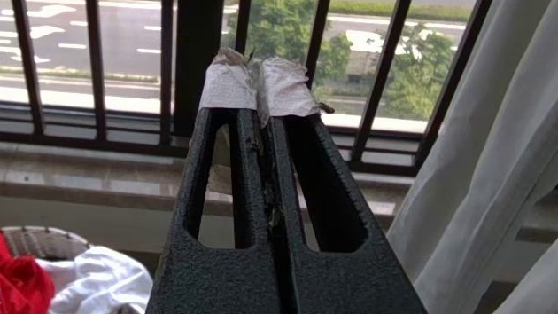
**Question:** Is pixel 354,54 less than 1900 millimeters from the camera? Answer yes or no.
**Answer:** yes

**Question:** Given 500 millimeters, is the basket at 26,239 nearer the camera than that? Answer yes or no.
**Answer:** no

**Question:** What is the distance between the camera and pixel 425,176? No need to be exact. Reply in plain English.
**Answer:** Roughly 676 millimeters from the viewpoint.

